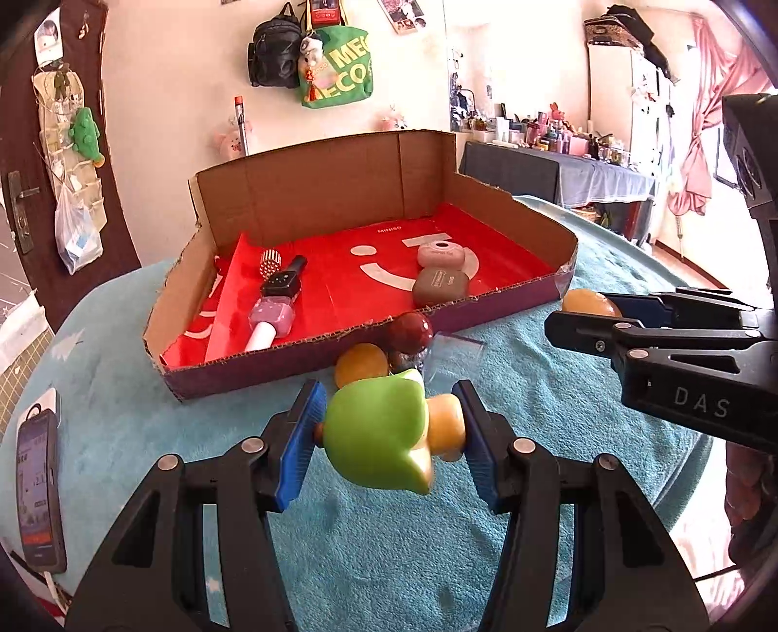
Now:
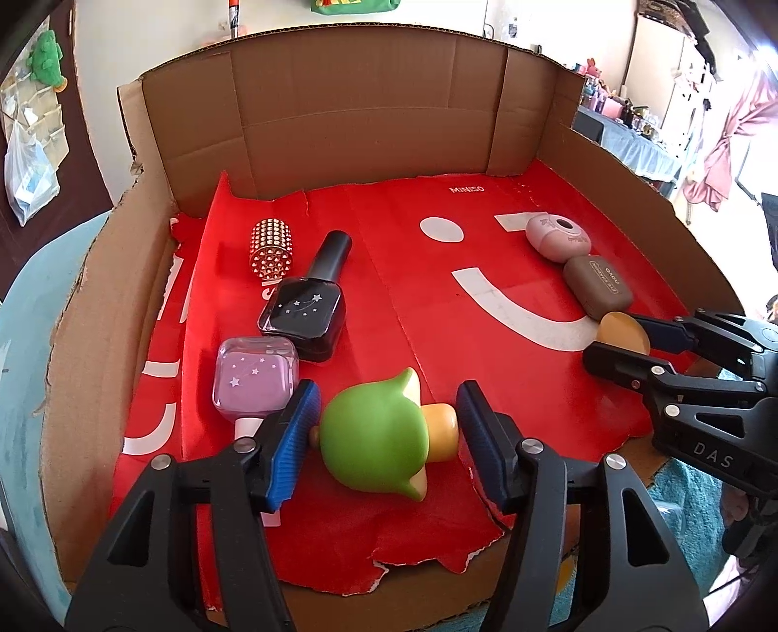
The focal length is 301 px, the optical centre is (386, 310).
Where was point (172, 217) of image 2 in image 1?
[215, 255]
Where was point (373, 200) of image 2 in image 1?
[327, 242]
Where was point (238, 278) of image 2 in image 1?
[251, 278]
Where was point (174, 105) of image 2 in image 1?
[215, 191]
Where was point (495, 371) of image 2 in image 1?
[371, 300]
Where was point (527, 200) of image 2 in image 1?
[431, 229]
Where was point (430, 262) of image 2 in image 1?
[350, 264]
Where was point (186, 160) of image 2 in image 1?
[222, 223]
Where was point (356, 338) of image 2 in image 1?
[304, 293]
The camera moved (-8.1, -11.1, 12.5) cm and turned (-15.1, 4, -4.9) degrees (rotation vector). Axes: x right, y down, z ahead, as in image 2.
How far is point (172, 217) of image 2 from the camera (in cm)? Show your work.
In image 1: (215, 255)
Lens distortion: too large to triangulate
Depth ≈ 18.1 cm
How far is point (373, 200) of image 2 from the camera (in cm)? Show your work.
In image 1: (327, 242)
Lens distortion: small
With the camera's turn undone = (327, 242) rotated by (15.1, -4, 4.9) degrees = (308, 142)
Shift in x = 308 - 373 = -65 px
Pixels from centre = 308 - 386 = -78 px
Depth = (focal length × move right - pixels from centre × move ahead) / shift = (301 × (-8.1) - (-78) × 12.5) / (-65) = (-2438.1 - (-975)) / (-65) = -1463.1 / (-65) = 22.5 cm
